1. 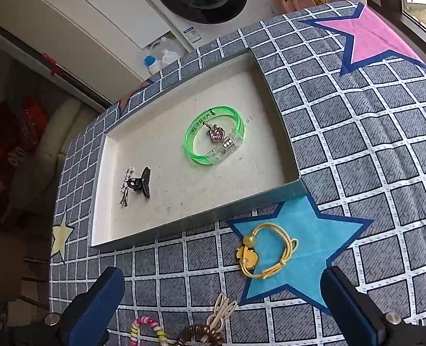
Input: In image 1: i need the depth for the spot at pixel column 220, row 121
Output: 11 inches.
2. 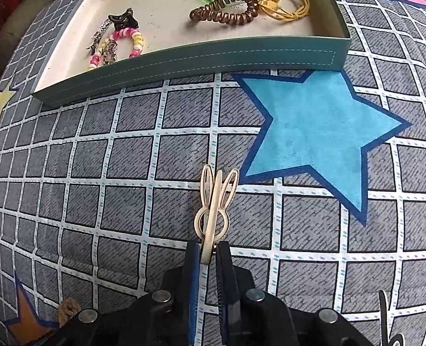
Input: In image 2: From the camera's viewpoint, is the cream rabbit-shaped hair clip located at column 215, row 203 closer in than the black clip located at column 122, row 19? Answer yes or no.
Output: Yes.
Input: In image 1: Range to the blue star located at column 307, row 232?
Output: 7 inches.
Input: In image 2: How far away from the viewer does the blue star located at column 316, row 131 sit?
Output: 6 inches.
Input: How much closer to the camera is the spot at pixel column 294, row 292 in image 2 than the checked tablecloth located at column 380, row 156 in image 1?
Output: 2 inches.
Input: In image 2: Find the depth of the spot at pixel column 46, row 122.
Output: 8 inches.
